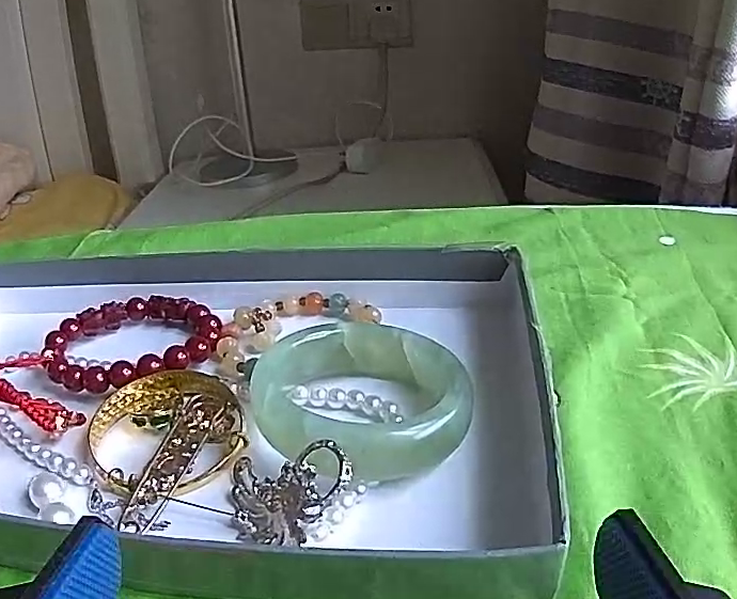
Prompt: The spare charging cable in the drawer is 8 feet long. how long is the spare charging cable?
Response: 8 feet

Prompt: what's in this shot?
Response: A shallow open box of bracelets, bangles, pearls and brooches sits on a bright green cloth, with gripper tips at the bottom edge and a curtain and wall socket behind.

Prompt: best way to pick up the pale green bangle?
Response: Grip its rim gently and lift slowly so it doesn't knock against the other jewelry or get dropped.

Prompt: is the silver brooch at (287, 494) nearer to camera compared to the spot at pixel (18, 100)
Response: yes

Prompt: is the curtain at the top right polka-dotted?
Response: no, it's striped

